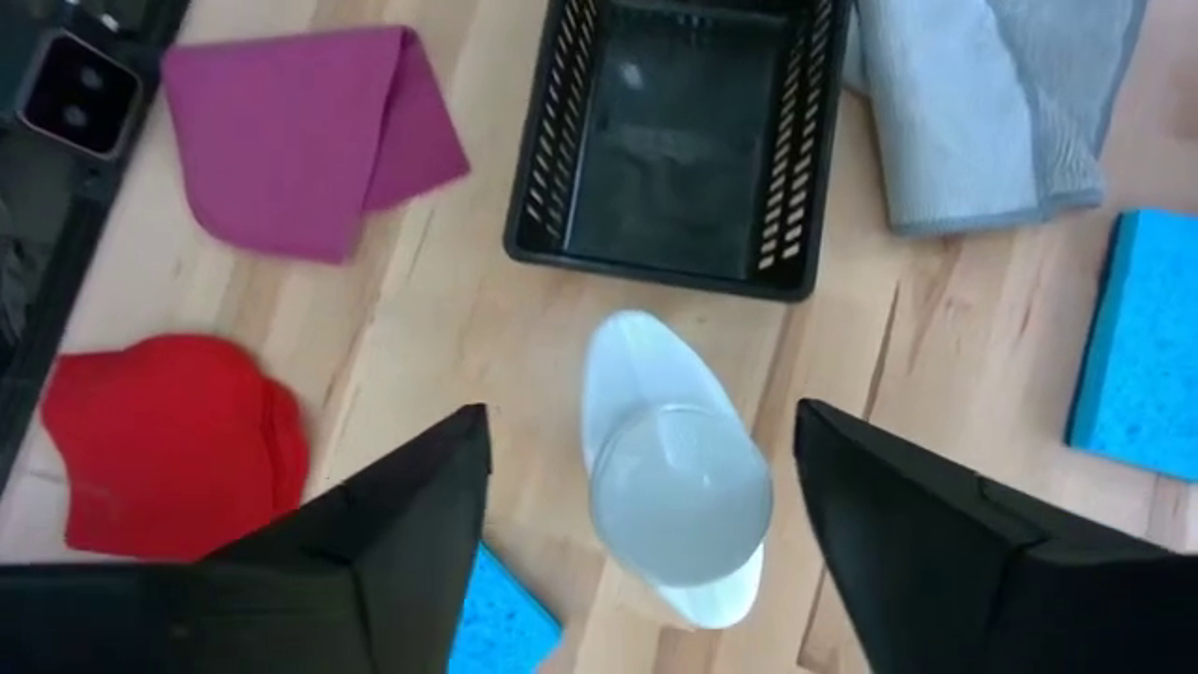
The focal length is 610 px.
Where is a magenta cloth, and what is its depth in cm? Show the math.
Location: (313, 124)
Endpoints: (183, 161), (455, 134)
Size in pixels = sqrt((455 - 183)**2 + (161 - 134)**2) = 273 px
Real size ~ 12.6 cm
Distance from the camera = focal length * real size / size in pixels = 610 * 12.6 / 273 = 28.2 cm
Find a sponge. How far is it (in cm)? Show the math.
Location: (1133, 420)
Endpoints: (1132, 212), (1132, 463)
Size in pixels = 463 - 212 = 251 px
Real size ~ 10.4 cm
Distance from the camera = focal length * real size / size in pixels = 610 * 10.4 / 251 = 25.3 cm
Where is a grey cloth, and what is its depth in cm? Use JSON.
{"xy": [987, 75], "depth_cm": 25.0}
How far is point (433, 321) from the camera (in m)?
0.278
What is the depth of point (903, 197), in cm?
25.3
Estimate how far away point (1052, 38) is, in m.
0.266
